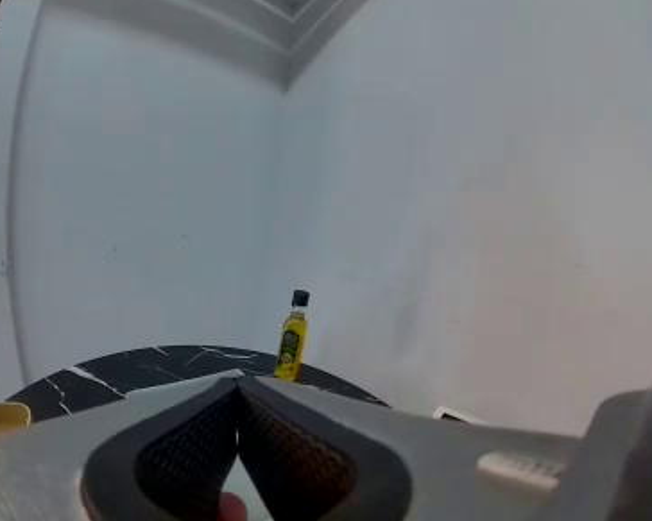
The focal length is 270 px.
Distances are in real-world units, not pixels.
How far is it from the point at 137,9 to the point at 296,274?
1076 millimetres

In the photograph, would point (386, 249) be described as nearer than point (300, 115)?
Yes

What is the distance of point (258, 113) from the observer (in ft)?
3.103

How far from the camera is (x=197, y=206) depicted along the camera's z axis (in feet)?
2.734

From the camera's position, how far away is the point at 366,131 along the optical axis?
855 millimetres

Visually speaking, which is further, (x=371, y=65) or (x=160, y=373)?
(x=371, y=65)

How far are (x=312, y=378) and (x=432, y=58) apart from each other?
0.950 meters

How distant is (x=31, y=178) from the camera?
404 mm

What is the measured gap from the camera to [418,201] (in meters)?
0.788

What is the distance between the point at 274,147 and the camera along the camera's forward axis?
1050 millimetres

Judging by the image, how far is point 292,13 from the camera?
95.7cm

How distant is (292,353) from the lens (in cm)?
57.7

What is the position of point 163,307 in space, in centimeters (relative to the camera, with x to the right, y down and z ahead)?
(-54.7, 17.1, 81.1)

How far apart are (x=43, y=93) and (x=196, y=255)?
69.7 cm

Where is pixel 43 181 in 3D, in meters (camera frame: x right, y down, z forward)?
(-0.710, -0.206, 0.434)

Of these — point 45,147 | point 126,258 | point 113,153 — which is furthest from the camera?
point 126,258

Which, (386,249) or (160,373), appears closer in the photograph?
(160,373)

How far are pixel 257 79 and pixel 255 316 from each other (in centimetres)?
100.4

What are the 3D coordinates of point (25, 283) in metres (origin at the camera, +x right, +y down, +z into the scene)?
(-0.789, 0.079, 0.441)

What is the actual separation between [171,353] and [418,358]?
0.685 metres

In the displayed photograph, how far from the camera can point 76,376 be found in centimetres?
36.4

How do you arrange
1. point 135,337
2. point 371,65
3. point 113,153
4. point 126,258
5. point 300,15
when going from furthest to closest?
point 300,15 → point 371,65 → point 135,337 → point 126,258 → point 113,153

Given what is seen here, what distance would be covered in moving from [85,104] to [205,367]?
0.769 metres
